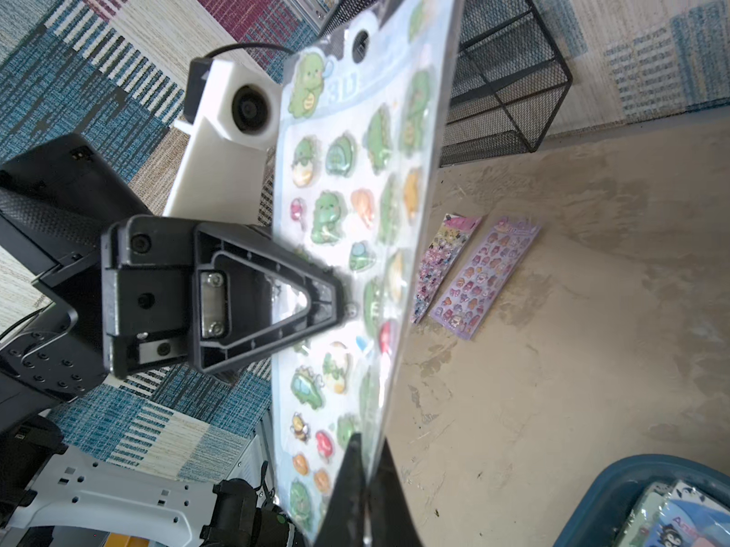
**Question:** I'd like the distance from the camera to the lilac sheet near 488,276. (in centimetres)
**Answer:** I'd say 48.1 centimetres.

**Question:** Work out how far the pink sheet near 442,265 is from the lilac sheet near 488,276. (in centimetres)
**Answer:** I'd say 10.8 centimetres.

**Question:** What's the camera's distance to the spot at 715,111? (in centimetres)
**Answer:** Its depth is about 36.0 centimetres.

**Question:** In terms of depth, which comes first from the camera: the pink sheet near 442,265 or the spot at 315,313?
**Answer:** It's the spot at 315,313.

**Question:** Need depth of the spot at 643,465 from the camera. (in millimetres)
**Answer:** The camera is 214 millimetres from the spot at 643,465.

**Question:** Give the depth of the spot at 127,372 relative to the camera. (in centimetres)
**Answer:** Estimated at 11.8 centimetres.

